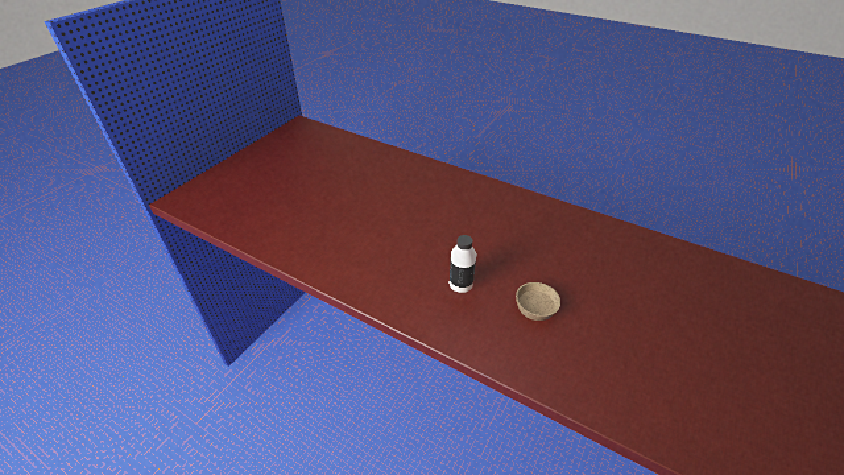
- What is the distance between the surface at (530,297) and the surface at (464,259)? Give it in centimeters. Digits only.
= 17
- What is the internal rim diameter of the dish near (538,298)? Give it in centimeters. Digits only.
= 8
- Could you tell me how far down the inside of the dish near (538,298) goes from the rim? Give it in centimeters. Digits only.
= 2
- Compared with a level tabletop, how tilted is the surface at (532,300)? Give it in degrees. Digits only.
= 0
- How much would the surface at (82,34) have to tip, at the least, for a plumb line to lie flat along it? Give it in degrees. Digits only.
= 0
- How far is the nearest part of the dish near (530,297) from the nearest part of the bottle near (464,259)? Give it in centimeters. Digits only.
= 9
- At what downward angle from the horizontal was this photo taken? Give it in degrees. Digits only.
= 42
